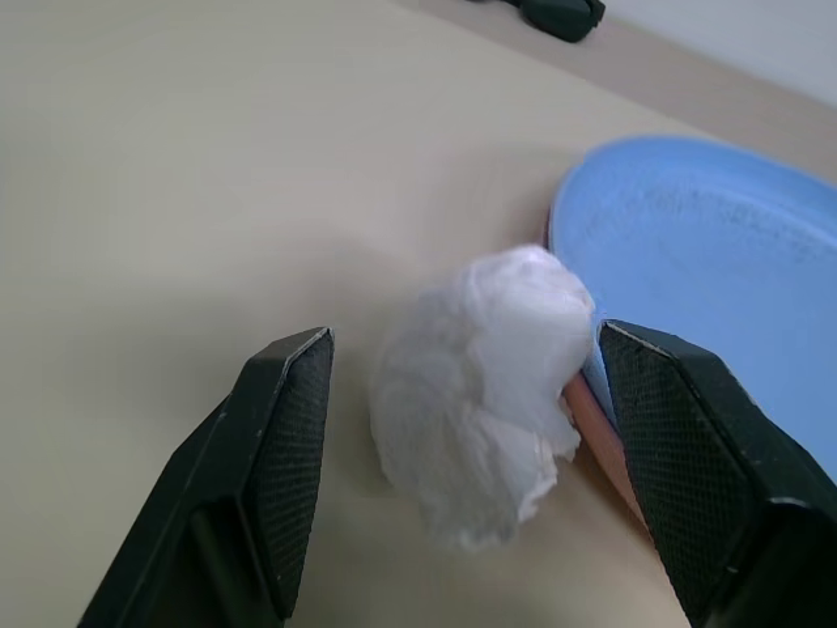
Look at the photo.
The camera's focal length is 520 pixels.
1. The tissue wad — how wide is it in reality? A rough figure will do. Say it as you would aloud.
Four centimetres
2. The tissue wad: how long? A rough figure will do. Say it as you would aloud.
Six centimetres
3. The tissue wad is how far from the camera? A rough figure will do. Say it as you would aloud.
Nine centimetres
